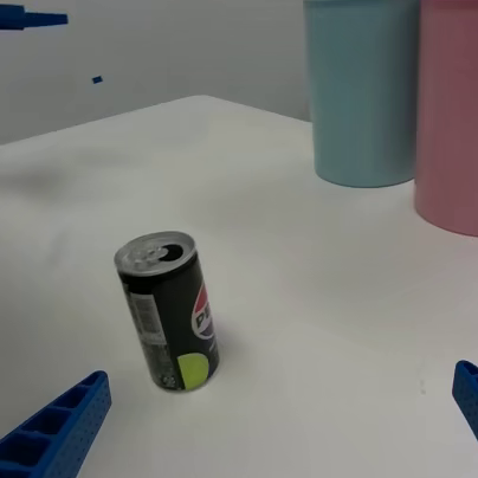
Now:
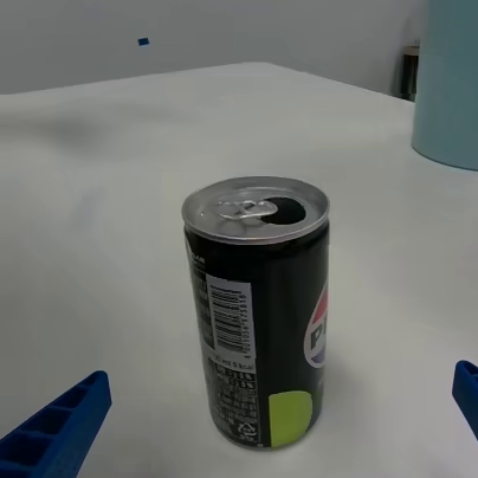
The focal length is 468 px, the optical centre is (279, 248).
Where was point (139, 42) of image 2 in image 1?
[93, 80]
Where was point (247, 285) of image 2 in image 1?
[152, 296]
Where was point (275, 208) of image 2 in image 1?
[166, 251]
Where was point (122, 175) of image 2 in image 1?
[84, 218]
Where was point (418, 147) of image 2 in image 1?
[317, 170]
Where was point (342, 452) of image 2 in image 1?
[229, 388]
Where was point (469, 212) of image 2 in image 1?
[343, 223]
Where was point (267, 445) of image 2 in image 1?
[183, 388]
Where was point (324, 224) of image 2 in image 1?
[193, 255]
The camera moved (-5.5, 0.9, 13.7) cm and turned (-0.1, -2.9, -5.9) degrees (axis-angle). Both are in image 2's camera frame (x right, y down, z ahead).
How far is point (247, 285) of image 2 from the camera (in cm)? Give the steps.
Match in image 1: (152, 296)
Lens distortion: small
Without the rotation = (152, 296) rotated by (0.1, 2.9, 5.9) degrees = (173, 283)
Parallax in x = 173 - 247 = -74 px
Pixels from centre = 173 - 279 = -106 px
Depth = (focal length × move right - pixels from centre × move ahead) / parallax = (468 × (-5.5) - (-106) × 13.7) / (-74) = (-2574 - (-1452.2)) / (-74) = -1121.8 / (-74) = 15.2 cm
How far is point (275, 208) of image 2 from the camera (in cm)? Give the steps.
Match in image 1: (166, 251)
Lens distortion: small
Without the rotation = (166, 251) rotated by (0.1, 2.9, 5.9) degrees = (191, 240)
Parallax in x = 191 - 275 = -84 px
Pixels from centre = 191 - 279 = -88 px
Depth = (focal length × move right - pixels from centre × move ahead) / parallax = (468 × (-5.5) - (-88) × 13.7) / (-84) = (-2574 - (-1205.6)) / (-84) = -1368.4 / (-84) = 16.3 cm
